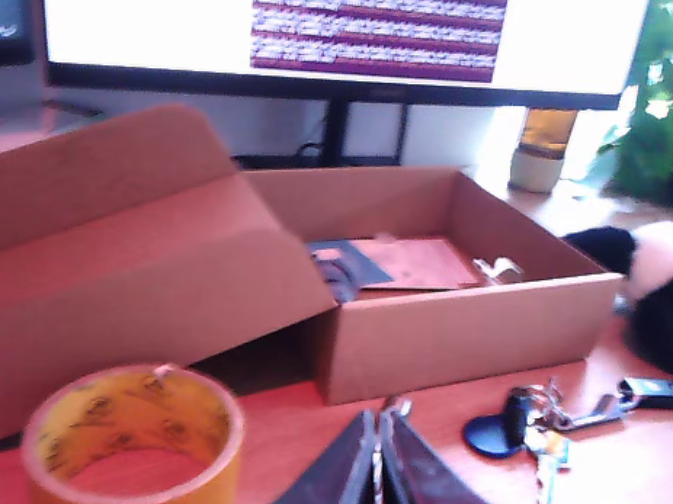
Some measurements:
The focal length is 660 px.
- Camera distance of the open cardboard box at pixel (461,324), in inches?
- around 15.0 in
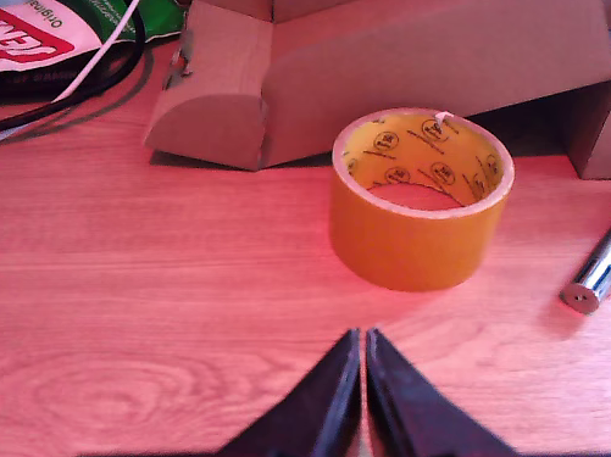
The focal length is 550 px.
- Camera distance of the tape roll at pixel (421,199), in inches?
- around 11.6 in
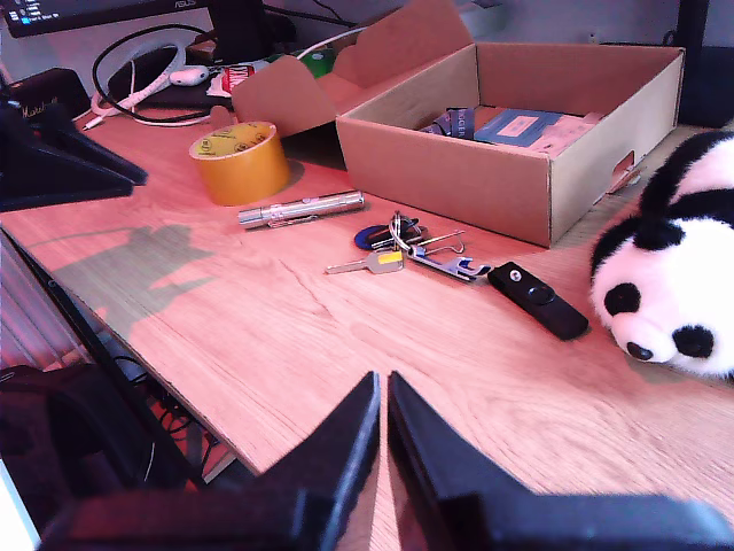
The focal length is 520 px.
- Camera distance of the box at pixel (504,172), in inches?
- around 13.7 in
